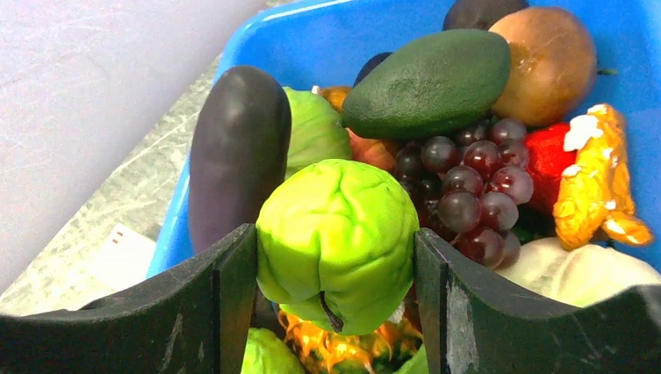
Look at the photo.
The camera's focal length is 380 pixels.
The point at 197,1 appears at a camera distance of 533 millimeters.
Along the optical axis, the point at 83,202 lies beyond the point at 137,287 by 441 millimeters.
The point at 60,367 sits 53 millimeters from the camera.
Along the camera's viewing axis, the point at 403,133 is 218 millimeters out.
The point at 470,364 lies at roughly 76 millimeters from the camera.
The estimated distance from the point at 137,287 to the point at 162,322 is 22 millimeters.
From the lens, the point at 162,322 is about 73 millimeters away.
